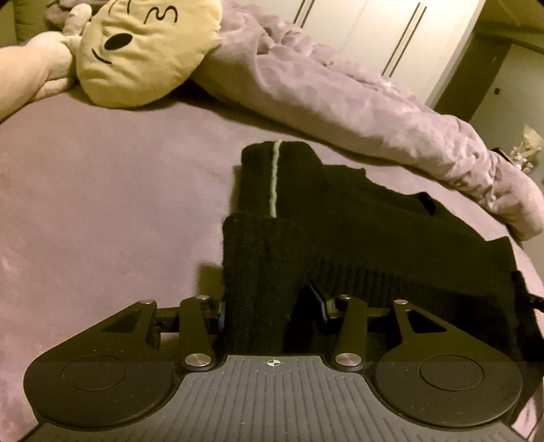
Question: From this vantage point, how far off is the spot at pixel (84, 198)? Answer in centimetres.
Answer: Approximately 18.4 cm.

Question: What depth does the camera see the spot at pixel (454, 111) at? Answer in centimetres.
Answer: Approximately 253.3 cm.

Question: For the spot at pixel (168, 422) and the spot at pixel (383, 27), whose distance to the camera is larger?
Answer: The spot at pixel (383, 27).

